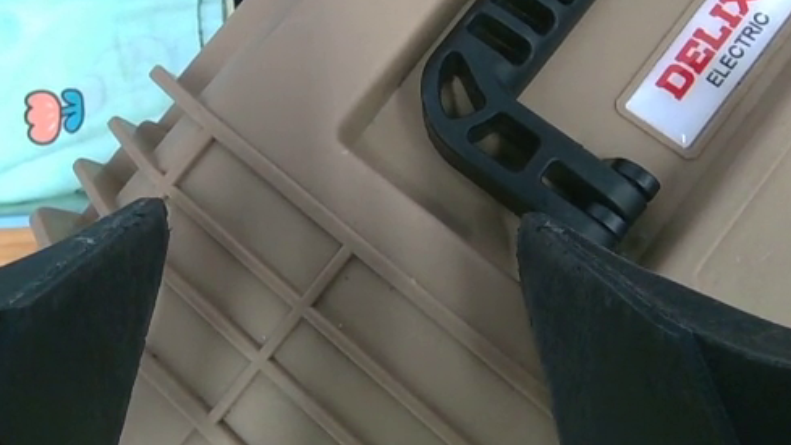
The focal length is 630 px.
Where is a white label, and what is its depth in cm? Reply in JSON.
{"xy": [744, 12], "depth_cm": 16.8}
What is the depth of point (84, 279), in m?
0.11
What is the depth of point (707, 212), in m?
0.15
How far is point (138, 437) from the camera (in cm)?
15.5
